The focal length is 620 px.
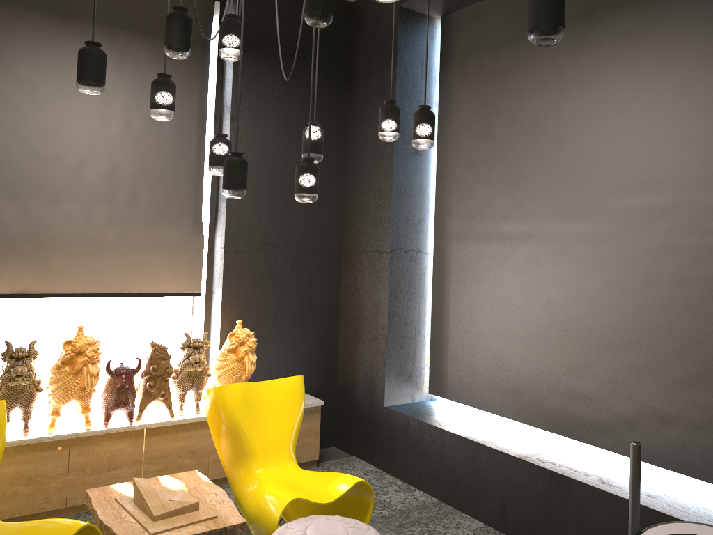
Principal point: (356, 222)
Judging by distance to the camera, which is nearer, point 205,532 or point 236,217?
point 205,532

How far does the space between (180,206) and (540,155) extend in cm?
274

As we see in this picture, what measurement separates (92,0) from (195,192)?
5.18 feet

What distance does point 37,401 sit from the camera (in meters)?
4.35

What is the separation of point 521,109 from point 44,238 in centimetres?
347

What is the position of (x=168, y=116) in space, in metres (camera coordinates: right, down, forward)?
(-9.33, -5.28, 30.62)

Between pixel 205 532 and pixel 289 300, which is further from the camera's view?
pixel 289 300

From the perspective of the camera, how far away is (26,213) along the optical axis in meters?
4.21

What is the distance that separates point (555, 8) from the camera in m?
2.07

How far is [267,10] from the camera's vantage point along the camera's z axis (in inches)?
199

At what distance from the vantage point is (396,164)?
493cm

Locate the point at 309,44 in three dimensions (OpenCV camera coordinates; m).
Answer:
(-0.40, -1.53, 5.28)

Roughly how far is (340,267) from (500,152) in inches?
68.8

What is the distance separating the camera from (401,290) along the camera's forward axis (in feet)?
16.2

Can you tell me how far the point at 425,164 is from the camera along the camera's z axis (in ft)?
16.8

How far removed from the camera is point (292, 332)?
514 cm

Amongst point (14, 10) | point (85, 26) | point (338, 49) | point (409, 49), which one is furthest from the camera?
point (338, 49)

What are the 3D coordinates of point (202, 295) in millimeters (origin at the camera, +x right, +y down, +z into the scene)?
(-1242, 584, 4982)

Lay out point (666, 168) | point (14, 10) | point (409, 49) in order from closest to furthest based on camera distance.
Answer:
point (666, 168) < point (14, 10) < point (409, 49)

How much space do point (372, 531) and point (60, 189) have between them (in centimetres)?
309

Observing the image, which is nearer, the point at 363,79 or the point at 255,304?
the point at 255,304

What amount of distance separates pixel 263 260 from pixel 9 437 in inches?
83.0

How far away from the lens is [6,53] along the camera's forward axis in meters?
4.15
